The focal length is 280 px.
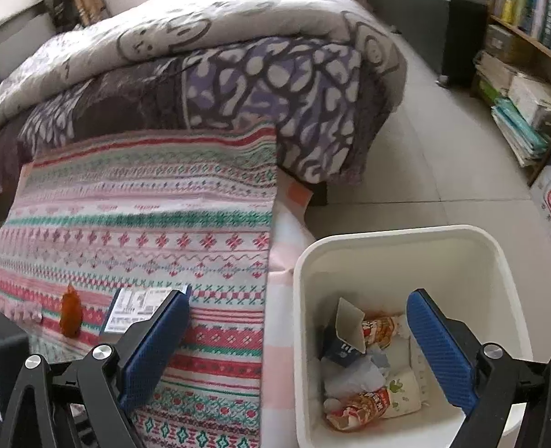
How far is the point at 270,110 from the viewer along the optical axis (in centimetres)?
38.2

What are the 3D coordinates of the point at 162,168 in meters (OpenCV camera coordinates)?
(-0.161, -0.077, 0.371)

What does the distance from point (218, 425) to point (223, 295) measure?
0.12 m

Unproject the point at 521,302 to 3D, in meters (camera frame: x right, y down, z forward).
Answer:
(0.516, 0.173, 0.410)

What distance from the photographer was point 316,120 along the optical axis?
36.6cm

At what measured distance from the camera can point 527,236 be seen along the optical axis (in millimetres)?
484

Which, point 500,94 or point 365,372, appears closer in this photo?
point 365,372

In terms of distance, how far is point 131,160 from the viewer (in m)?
0.39

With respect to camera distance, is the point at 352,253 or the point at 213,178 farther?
the point at 213,178

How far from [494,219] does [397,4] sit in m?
1.26

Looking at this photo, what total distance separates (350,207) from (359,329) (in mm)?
341

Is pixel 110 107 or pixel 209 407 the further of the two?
pixel 110 107

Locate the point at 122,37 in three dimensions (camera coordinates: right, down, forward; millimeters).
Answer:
(-317, -366, 411)

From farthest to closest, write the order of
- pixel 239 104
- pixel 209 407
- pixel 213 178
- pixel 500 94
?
pixel 500 94 > pixel 239 104 > pixel 213 178 > pixel 209 407

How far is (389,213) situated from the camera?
590 mm

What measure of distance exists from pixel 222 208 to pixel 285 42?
0.28 m

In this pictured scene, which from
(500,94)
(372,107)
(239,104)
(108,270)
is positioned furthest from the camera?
(500,94)

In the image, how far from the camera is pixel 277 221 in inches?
12.14

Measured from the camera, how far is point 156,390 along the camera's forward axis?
8.12 inches

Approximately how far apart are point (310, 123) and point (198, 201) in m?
0.18

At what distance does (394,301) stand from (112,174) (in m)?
0.46

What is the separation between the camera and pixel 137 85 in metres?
0.40

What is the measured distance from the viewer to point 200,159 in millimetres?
374
